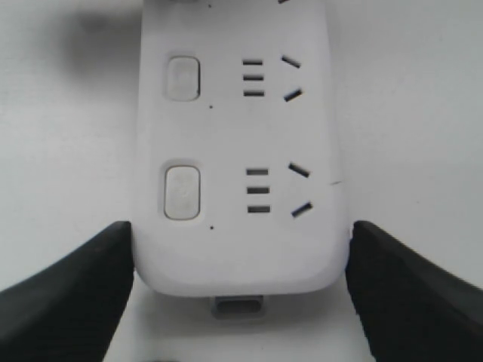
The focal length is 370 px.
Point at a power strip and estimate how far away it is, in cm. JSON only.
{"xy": [240, 215], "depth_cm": 12.1}
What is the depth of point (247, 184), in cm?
12.5
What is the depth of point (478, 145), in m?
0.172
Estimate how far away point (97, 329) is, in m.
0.092
